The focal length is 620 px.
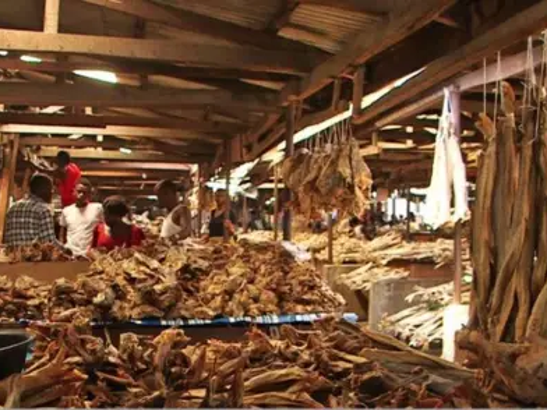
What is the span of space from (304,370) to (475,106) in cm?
484

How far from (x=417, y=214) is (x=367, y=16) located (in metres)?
18.1

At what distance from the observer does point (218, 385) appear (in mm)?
1893

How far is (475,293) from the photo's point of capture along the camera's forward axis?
2.61m

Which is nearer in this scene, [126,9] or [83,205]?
[126,9]

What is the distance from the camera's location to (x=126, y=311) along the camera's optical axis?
4.23m

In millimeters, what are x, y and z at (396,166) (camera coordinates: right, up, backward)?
(2526, 792, -13213)

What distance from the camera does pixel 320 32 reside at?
4978mm

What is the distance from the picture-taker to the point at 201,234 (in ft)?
42.1

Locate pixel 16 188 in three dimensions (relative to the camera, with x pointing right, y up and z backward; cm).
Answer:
(-597, 37, -1398)

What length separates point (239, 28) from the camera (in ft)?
17.4

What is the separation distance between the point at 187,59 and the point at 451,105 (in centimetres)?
198

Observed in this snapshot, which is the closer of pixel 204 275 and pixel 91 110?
pixel 204 275

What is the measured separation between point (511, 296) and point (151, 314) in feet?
8.47

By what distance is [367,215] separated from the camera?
1517 cm

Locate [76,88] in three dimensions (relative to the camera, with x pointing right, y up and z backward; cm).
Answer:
(-191, 113, -590)

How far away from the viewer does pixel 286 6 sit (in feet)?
15.2

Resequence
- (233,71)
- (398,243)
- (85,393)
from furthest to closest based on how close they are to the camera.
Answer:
(398,243)
(233,71)
(85,393)

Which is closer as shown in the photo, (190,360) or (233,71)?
(190,360)

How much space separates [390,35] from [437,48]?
21.8 inches

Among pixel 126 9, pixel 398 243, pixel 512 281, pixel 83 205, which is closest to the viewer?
pixel 512 281

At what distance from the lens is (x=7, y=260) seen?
5.35 m

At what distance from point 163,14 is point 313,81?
1.34 meters
